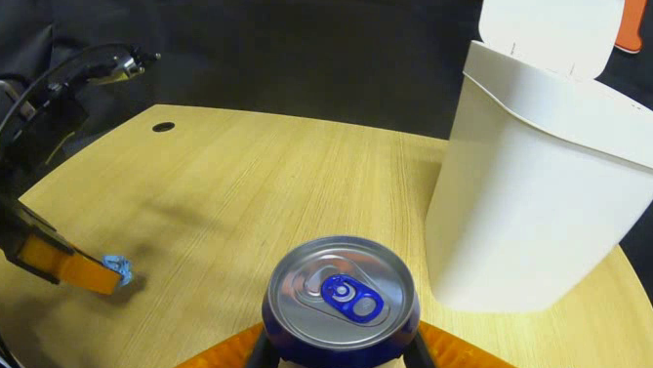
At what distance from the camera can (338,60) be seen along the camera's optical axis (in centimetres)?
52.5

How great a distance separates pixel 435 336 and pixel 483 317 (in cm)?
18.0

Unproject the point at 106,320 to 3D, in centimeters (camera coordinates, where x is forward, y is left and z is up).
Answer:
(20.5, 20.0, -13.7)

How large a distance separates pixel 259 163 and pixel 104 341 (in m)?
0.336

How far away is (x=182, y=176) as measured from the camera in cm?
40.3

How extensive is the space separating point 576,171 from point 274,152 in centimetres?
40.9

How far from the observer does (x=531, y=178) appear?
0.536ft

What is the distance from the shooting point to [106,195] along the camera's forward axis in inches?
13.69

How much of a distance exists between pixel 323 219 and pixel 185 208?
16.7cm

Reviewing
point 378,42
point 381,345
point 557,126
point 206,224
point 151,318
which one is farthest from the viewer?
point 378,42

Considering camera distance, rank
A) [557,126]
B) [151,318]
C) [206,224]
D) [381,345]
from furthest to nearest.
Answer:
[206,224], [151,318], [557,126], [381,345]

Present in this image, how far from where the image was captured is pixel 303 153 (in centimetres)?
48.8

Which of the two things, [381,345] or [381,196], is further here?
[381,196]

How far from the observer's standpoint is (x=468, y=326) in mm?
237

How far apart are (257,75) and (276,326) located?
0.571 m

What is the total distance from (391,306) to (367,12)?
51.6 cm

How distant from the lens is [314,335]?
0.090 m

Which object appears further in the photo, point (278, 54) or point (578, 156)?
point (278, 54)

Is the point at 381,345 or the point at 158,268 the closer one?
the point at 381,345

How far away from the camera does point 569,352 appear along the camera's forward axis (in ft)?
0.641

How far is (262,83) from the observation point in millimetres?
581

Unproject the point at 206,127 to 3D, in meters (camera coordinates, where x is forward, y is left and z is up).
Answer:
(0.537, 0.221, 0.119)

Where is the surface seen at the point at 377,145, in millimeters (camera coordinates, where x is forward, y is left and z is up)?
(538, -89, 76)
